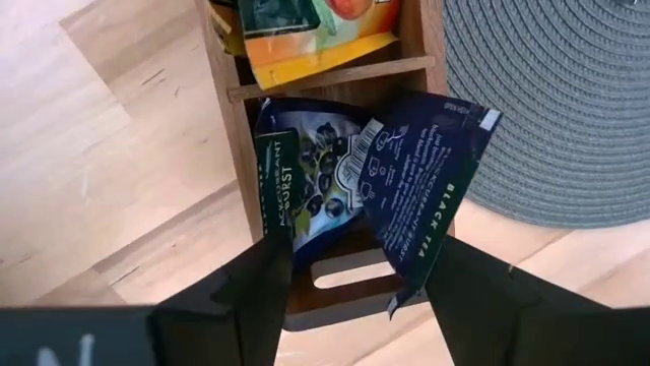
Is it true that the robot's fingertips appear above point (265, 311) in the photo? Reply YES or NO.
YES.

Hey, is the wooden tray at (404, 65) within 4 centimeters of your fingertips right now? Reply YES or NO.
NO

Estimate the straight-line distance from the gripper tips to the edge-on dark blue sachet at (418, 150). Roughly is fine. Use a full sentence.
Distance from the claw tips to the edge-on dark blue sachet at (418, 150) is estimated at 0.04 meters.

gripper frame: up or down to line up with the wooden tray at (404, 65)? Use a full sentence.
In the gripper frame, the vertical direction toward the wooden tray at (404, 65) is up.

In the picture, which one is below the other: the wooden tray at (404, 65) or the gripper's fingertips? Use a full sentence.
The gripper's fingertips appear below the wooden tray at (404, 65) in the picture.

